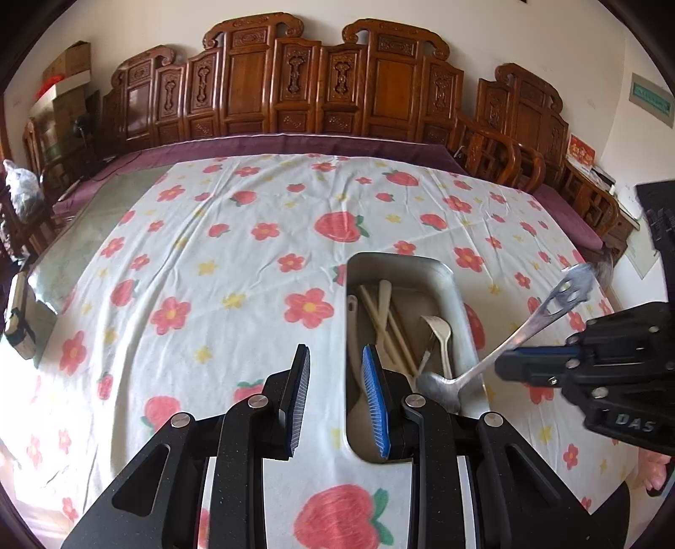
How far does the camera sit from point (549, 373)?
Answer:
0.095 metres
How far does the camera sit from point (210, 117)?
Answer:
0.992 metres
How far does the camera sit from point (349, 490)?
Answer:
0.170 metres
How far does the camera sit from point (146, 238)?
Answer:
0.355 metres
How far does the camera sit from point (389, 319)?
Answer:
0.283 metres
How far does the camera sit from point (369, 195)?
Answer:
0.469 metres
